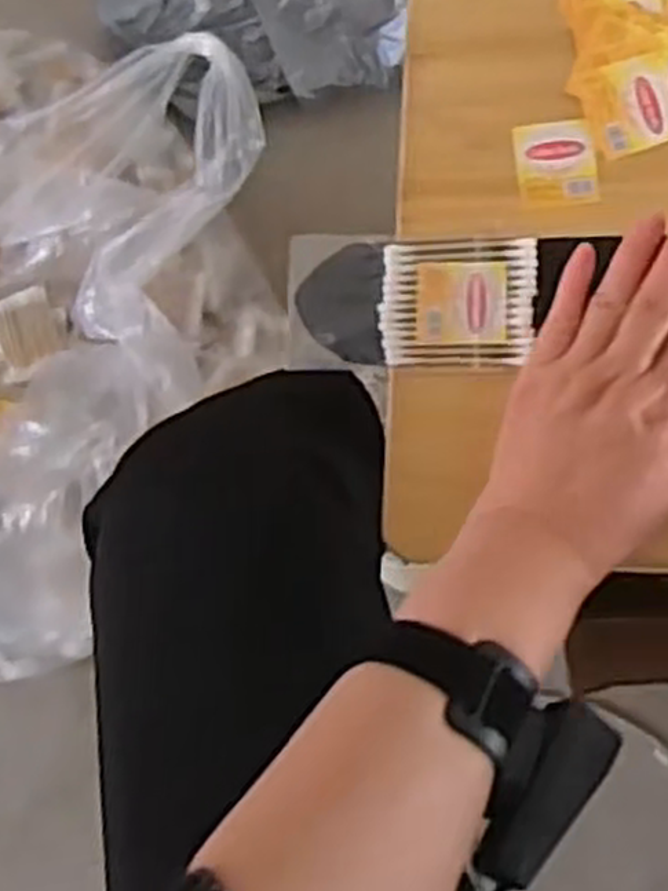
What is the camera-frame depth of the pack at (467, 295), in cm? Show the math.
Opposite edges: (376, 307), (535, 306)
Actual span across the line of sight ≈ 7.7 cm
Span in the image = √((535 − 376)² + (307 − 306)²) = 159 px
Focal length ≈ 1070 px
Distance = focal length × actual span / span in the image = 1070 × 7.7 / 159 = 51.8 cm
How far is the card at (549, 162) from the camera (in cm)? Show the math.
Opposite edges: (513, 162), (597, 162)
Actual span across the line of sight ≈ 4.2 cm
Span in the image = 597 − 513 = 84 px
Distance = focal length × actual span / span in the image = 1070 × 4.2 / 84 = 53.5 cm
